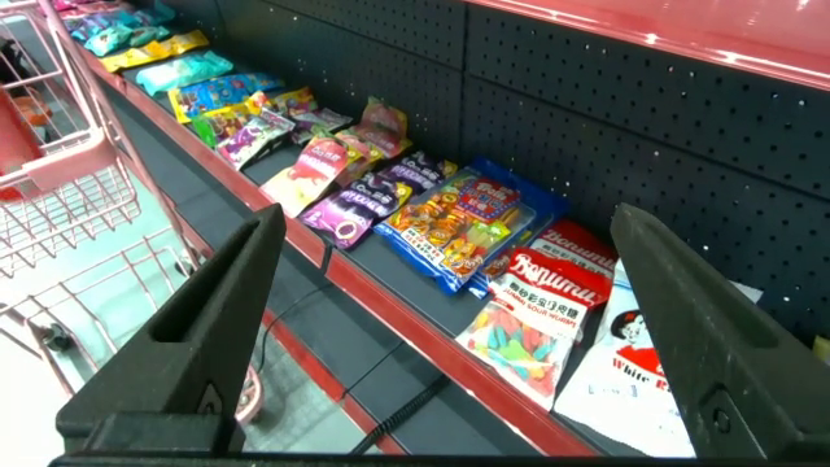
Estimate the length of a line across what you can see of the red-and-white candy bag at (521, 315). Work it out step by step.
True size ≈ 10.3 cm
Edge pixels: (490, 300), (572, 341)
Size in the image = sqrt((572 - 490)^2 + (341 - 300)^2) = 92 px
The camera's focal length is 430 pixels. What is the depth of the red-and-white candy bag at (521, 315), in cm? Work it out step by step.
Distance = focal length * true size / size in the image = 430 * 10.3 / 92 = 48.1 cm
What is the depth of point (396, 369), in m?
0.94
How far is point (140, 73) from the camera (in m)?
1.04
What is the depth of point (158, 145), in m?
1.58
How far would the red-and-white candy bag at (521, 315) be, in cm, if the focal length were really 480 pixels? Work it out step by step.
Distance = focal length * true size / size in the image = 480 * 10.3 / 92 = 53.7 cm
